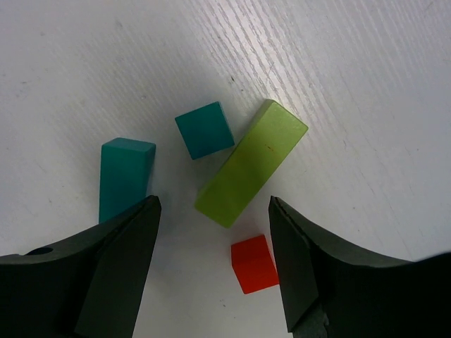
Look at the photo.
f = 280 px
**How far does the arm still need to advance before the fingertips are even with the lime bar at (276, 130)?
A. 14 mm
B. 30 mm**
B

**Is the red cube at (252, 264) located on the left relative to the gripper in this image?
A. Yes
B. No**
B

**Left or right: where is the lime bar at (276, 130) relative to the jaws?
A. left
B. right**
B

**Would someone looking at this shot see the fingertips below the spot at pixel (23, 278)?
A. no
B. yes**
A

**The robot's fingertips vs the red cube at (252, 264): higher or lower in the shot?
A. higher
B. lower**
A

